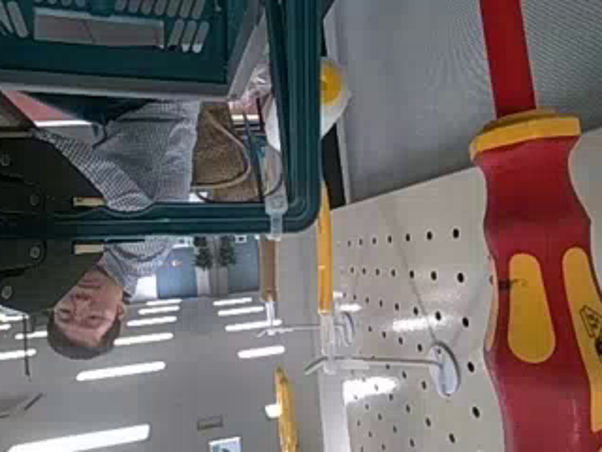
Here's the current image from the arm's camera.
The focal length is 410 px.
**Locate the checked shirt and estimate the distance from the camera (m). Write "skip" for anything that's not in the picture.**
(x=121, y=179), 0.951 m

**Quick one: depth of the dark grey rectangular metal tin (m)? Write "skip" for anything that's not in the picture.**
skip

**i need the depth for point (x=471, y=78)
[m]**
0.296

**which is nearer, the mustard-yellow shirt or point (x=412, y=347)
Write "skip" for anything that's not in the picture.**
skip

